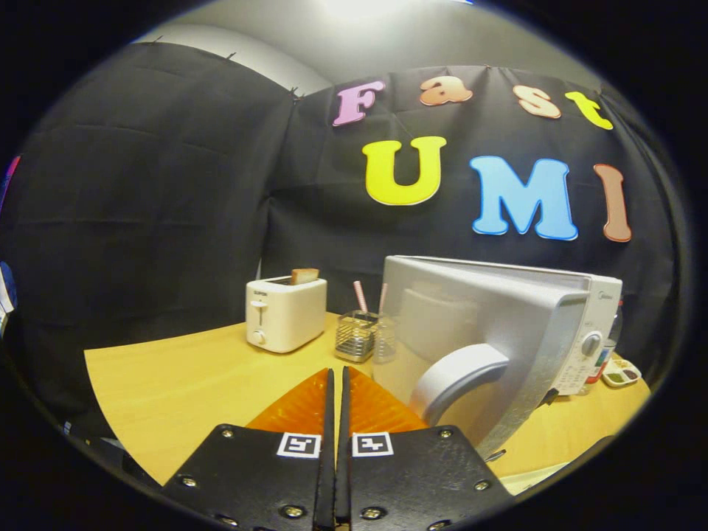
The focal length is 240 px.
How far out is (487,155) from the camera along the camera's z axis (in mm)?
616

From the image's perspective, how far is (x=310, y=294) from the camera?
0.544 metres

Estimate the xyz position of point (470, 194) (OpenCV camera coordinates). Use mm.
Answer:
(359, -253, 655)

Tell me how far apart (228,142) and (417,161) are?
0.756 m

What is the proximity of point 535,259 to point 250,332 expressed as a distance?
0.774 meters

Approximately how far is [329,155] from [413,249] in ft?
1.861

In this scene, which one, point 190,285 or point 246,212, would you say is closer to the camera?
point 190,285

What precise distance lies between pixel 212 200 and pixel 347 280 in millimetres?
629

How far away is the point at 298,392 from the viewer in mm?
103

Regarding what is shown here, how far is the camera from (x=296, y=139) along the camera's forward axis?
98.9 centimetres

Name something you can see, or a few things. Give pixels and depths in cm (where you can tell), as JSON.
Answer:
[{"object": "knob", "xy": [590, 344]}, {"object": "wooden table", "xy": [173, 384], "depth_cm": 25.6}, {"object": "small paint palette", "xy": [621, 372]}, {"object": "curved handle", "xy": [457, 376]}, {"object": "white toaster", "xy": [285, 313], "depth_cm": 46.2}, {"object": "wire mesh holder", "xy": [355, 335]}]

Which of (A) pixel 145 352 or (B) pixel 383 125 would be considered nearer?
(A) pixel 145 352

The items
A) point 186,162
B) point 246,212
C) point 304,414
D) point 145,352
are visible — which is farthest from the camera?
point 246,212

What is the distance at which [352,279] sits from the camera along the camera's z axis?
84.4 cm

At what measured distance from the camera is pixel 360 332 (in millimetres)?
476

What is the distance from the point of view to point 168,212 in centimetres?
63.6

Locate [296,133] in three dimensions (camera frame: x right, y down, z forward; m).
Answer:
(-0.269, -0.745, 0.996)

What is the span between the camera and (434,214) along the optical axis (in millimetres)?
713
